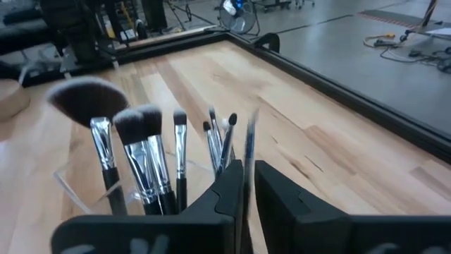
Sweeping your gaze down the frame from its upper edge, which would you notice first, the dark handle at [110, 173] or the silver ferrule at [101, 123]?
The silver ferrule.

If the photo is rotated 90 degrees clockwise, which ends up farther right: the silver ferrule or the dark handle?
The silver ferrule.

